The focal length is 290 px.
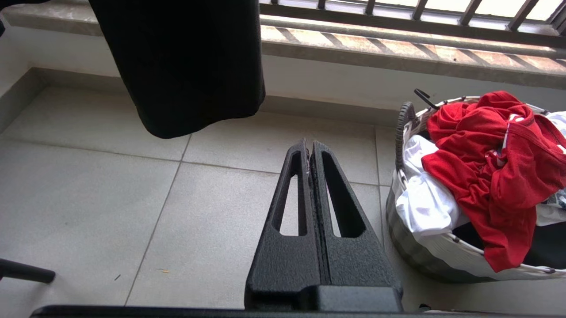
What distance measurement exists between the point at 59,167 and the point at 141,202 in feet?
0.949

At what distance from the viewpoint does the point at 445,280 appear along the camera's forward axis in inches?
25.11

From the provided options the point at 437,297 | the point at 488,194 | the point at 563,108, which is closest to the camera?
the point at 488,194

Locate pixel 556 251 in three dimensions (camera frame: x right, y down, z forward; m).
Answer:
(0.420, 0.137, 0.433)

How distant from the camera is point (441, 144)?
19.13 inches

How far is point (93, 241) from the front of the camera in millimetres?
730

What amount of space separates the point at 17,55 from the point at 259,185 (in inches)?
34.48

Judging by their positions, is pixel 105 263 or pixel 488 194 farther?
pixel 105 263

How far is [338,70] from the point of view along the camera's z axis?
813 millimetres

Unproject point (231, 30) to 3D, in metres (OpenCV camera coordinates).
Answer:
(-0.036, -0.096, 0.208)

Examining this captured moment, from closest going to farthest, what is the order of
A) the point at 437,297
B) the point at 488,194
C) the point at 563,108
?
the point at 488,194, the point at 437,297, the point at 563,108

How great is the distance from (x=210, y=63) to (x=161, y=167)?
703 millimetres

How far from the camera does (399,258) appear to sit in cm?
72.8

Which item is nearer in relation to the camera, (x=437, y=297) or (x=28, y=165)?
(x=437, y=297)

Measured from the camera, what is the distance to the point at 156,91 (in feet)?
0.805

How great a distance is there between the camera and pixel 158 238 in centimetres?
74.1

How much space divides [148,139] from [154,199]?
0.220 meters

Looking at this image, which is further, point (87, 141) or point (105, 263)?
point (87, 141)

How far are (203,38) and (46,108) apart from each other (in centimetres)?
105.0

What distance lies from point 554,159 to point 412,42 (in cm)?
50.7

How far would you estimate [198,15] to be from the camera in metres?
0.206

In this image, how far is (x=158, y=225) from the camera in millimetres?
760

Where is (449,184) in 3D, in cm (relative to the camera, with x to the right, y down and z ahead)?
(25.4, 3.3, 43.3)
